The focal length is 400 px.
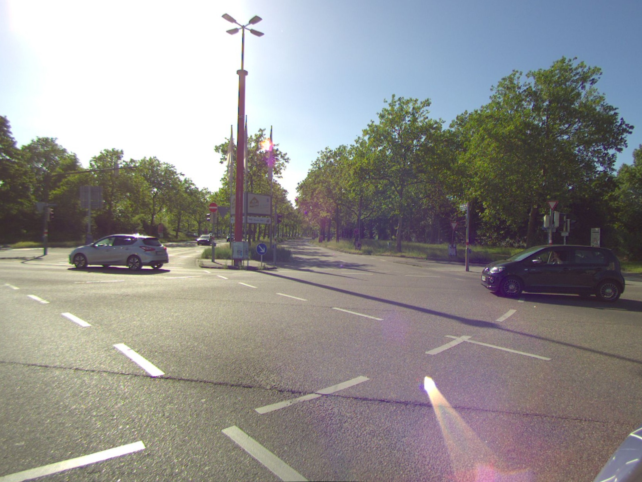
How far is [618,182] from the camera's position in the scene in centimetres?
6143

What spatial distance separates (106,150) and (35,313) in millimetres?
46685

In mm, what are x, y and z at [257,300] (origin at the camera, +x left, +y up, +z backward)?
(1437, -1296, -9074)

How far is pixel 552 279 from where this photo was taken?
1069 cm

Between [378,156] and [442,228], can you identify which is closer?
[378,156]

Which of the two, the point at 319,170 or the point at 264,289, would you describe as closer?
the point at 264,289

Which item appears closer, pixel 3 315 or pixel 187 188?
pixel 3 315

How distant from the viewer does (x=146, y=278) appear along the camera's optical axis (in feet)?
44.2

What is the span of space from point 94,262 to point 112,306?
1114 centimetres

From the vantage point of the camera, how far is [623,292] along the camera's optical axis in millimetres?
12293

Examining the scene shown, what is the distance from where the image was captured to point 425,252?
116 ft

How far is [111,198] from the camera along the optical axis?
170ft

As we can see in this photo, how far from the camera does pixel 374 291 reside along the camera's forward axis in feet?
36.2

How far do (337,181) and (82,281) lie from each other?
40045 millimetres

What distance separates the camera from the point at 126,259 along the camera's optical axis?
17232 millimetres

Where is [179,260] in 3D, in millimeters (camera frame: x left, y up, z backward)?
(8470, -1104, -24006)

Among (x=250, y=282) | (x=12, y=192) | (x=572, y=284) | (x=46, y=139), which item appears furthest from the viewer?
(x=46, y=139)

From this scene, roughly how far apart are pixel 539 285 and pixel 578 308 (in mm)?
2015

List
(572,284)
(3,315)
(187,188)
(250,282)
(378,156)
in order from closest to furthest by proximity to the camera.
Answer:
(3,315) → (572,284) → (250,282) → (378,156) → (187,188)

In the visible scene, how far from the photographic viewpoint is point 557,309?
8658 millimetres

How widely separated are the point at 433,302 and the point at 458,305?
60 centimetres

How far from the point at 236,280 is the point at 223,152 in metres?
24.9

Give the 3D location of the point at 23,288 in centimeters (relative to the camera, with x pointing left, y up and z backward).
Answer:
(772, -118, -1038)
